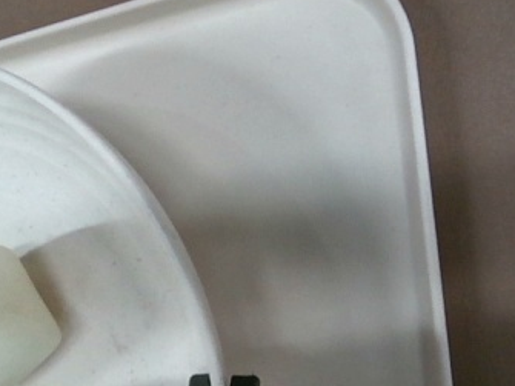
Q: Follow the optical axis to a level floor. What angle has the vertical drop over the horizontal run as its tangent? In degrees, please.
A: 65 degrees
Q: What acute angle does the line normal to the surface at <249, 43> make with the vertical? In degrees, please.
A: 0 degrees
